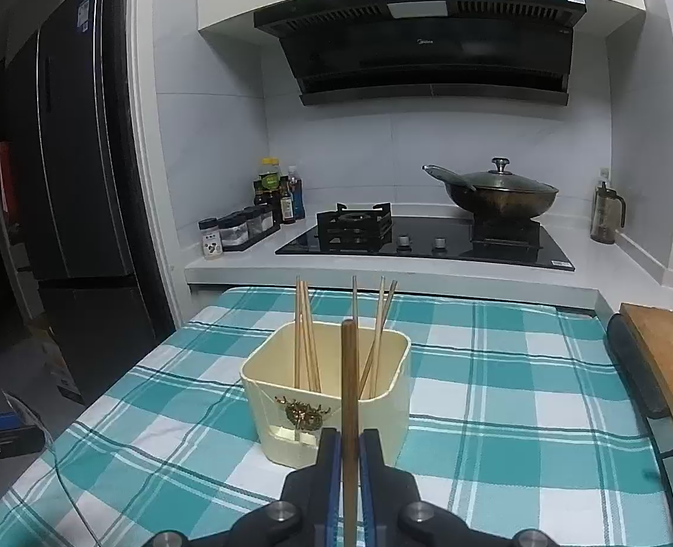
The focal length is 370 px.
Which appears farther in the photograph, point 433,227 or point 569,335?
point 433,227

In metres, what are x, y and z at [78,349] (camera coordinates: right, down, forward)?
(-1.132, 0.275, 1.300)

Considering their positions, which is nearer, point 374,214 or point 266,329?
point 266,329

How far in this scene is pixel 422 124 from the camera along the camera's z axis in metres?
1.19

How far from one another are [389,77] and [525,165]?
53.3 cm

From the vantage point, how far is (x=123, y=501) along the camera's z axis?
32.7cm

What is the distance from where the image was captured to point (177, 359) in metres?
0.63

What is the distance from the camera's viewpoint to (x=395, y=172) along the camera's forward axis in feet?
4.20

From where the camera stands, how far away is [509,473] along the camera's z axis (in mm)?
331

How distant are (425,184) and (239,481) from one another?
1135 millimetres

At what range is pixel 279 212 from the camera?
4.297ft

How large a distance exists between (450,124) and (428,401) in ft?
3.30

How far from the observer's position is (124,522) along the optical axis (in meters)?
0.30

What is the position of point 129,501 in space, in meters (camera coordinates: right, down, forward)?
(-0.255, 0.259, 0.328)

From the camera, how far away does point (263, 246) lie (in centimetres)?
106.7

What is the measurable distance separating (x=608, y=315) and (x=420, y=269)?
40.5cm

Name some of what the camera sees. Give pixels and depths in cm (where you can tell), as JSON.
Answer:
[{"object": "single wooden chopstick", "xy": [349, 382]}, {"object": "cream holder", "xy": [325, 400], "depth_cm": 31.4}]

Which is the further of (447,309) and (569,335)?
(447,309)
